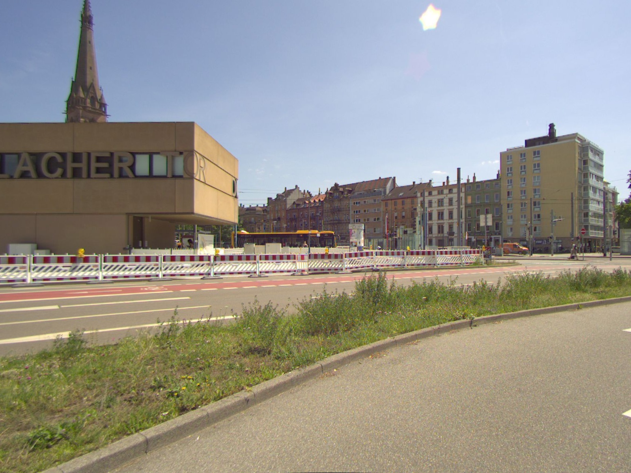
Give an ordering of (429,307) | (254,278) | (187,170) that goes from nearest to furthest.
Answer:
(429,307)
(254,278)
(187,170)

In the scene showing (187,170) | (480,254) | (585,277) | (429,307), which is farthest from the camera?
(480,254)

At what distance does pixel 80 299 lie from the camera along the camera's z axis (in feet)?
33.3

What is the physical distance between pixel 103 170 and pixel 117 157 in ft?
3.18

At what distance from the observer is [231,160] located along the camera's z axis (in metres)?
28.6

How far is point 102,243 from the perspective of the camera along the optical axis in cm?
2091

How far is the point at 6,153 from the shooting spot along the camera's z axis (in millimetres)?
22168

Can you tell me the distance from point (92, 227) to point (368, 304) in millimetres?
18815

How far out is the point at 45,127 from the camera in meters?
21.2

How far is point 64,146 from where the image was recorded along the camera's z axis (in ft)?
69.5

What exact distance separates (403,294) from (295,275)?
8.98 meters

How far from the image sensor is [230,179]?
28737 millimetres

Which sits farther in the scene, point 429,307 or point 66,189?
point 66,189

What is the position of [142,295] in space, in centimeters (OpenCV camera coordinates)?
(-471, 156, 1081)

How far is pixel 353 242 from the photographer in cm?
2784

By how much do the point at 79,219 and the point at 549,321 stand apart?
21966 millimetres

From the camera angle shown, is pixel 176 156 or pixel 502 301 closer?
pixel 502 301

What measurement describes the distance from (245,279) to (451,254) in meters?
16.3

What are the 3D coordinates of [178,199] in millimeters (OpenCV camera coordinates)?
(-7169, -1861, 20741)

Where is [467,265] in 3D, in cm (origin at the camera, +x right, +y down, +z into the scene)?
(928, 172, 2331)

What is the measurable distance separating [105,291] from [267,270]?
8759mm

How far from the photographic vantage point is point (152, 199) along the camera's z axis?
68.3 feet
